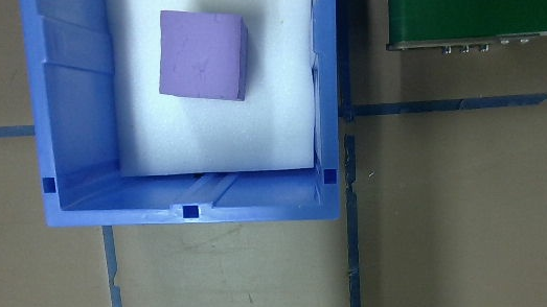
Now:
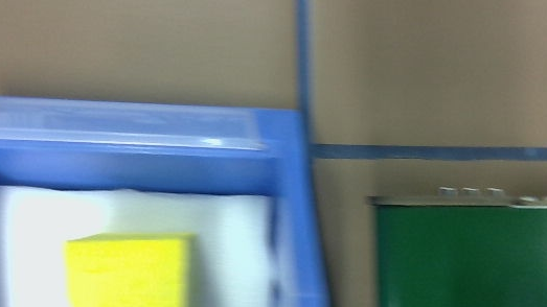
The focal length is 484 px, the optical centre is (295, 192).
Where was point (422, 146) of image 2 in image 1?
out of view
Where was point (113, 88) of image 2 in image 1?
out of view
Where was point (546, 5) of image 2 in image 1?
out of view
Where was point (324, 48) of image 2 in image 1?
out of view
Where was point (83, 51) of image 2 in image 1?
out of view
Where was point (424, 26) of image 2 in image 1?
out of view
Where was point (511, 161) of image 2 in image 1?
out of view
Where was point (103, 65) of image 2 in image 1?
out of view
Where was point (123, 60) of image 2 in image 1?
out of view
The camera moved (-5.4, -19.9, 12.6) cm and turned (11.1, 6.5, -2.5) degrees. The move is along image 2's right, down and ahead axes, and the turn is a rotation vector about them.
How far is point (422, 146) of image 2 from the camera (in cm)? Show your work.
Same point in image 1: out of view, so can't triangulate
Estimated depth ≈ 34.0 cm
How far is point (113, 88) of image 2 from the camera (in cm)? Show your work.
Same point in image 1: out of view, so can't triangulate
Estimated depth ≈ 32.3 cm
